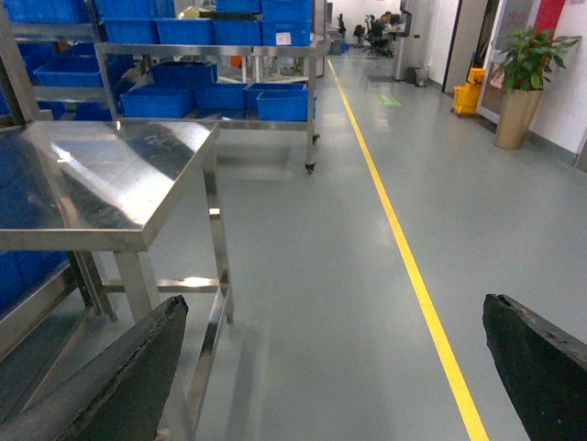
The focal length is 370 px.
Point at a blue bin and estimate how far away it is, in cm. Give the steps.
Pixel: (231, 32)
Endpoints: (213, 32), (260, 33)
Span in the image = sqrt((260 - 213)^2 + (33 - 32)^2) = 47 px
Physical span: about 32.0 cm
Depth = focal length * physical span / span in the image = 370 * 32.0 / 47 = 251.9 cm
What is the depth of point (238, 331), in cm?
141.8
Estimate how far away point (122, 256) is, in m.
0.572
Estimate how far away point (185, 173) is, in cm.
76.6
